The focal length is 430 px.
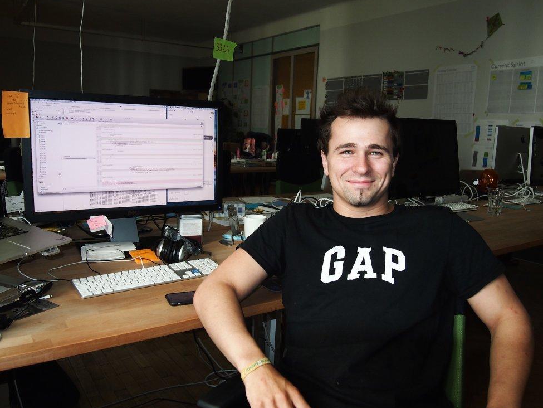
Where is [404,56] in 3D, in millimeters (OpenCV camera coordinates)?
(1613, -1793, 5258)

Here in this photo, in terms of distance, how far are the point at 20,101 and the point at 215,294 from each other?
806mm

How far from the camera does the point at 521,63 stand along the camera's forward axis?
4.21 metres

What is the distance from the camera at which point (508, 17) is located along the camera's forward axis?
14.0 ft

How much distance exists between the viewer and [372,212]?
1.18 metres

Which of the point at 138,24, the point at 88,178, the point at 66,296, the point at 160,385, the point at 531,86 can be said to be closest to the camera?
the point at 66,296

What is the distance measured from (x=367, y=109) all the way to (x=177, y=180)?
70cm

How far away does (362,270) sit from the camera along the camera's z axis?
1.07 metres

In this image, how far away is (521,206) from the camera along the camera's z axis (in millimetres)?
2723

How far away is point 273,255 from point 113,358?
59.9 inches

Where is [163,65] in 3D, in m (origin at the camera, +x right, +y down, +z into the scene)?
(-2.33, -2.98, 9.26)

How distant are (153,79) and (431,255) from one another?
9089 millimetres

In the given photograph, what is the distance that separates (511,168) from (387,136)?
2.53 meters

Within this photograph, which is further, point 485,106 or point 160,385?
point 485,106

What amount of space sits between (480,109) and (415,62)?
1.00 meters

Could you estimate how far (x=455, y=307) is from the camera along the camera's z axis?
1072 mm

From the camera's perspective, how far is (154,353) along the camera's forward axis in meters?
2.29

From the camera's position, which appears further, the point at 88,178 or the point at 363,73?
the point at 363,73

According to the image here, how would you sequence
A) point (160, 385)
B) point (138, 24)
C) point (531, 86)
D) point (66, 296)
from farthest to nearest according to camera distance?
point (138, 24) > point (531, 86) > point (160, 385) > point (66, 296)

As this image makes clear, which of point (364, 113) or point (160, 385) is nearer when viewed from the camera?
point (364, 113)

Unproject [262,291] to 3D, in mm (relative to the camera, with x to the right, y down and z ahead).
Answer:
(-25, 247, 1225)

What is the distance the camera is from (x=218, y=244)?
1.62 m

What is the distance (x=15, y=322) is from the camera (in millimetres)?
950
